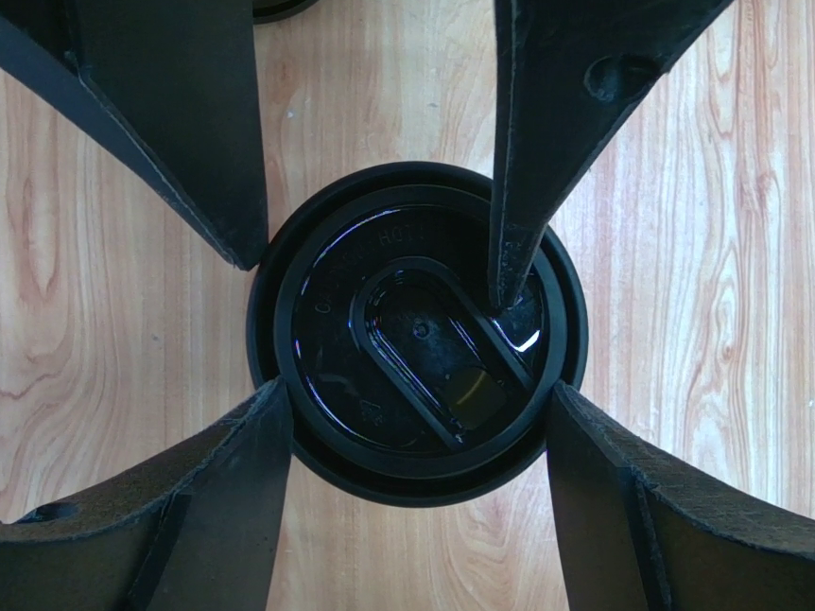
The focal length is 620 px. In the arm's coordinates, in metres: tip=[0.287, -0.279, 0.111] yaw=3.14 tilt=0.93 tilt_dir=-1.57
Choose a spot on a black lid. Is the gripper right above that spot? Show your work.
Black lid: pixel (421, 374)
Where the gripper would land: (420, 404)
Gap right in the image ≈ 0.000 m
Gap up in the image ≈ 0.007 m
Image right, in the arm's axes = (cos(yaw), sin(yaw)) = (cos(3.14), sin(3.14)) = (-1.000, 0.002)
Image up, in the arm's axes = (-sin(yaw), cos(yaw)) = (-0.002, -1.000)
Move = gap right · image right + gap up · image up = 0.000 · (-1.000, 0.002) + 0.007 · (-0.002, -1.000) = (0.000, -0.007) m
Goal = tip + move = (0.287, -0.279) + (0.000, -0.007) = (0.287, -0.286) m
Length of the move = √(0.000² + (-0.007)²) = 0.007 m
Lined up (within 0.02 m)? 0.007 < 0.02, so yes
